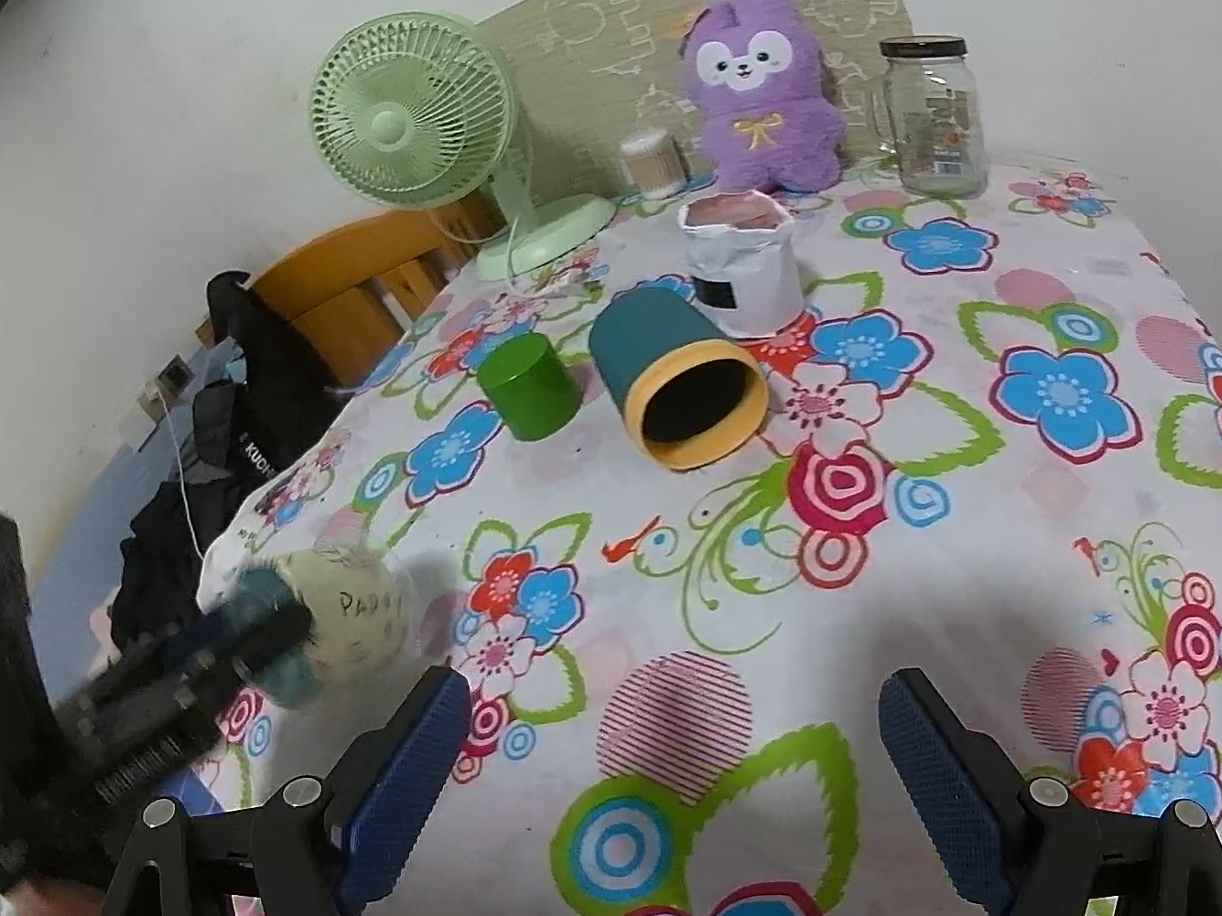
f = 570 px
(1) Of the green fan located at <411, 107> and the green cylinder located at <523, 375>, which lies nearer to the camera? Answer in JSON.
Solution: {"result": "green cylinder"}
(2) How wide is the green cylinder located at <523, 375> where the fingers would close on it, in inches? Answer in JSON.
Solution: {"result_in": 1.9}
